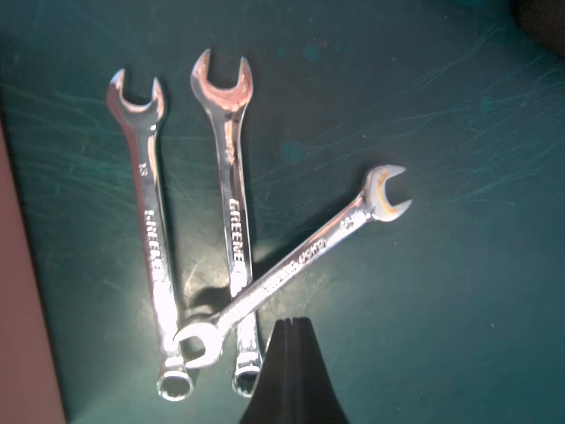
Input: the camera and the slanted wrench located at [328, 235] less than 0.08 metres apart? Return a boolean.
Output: false
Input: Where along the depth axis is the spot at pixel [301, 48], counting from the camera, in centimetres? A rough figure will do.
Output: 12 centimetres.
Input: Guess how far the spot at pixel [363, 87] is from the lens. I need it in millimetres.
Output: Depth: 123 millimetres.
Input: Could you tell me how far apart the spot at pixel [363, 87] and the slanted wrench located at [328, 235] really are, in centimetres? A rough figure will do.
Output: The distance is about 7 centimetres.
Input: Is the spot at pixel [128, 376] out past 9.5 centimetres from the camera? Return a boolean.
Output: true
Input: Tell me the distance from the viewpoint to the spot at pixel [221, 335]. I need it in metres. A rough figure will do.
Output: The spot at pixel [221, 335] sits about 0.14 metres away.
